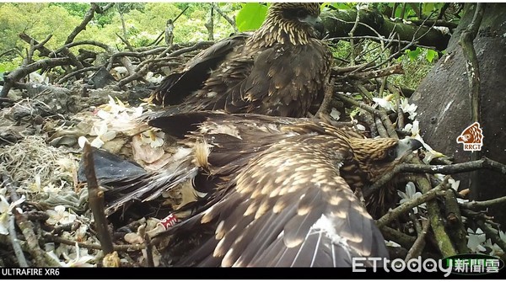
- I'm about to grab the twig at <96, 200>. How wide is it in cm? Number only.
= 1.9
- How far from the camera would you say the twig at <96, 200> is in cm? Number only.
= 99.8
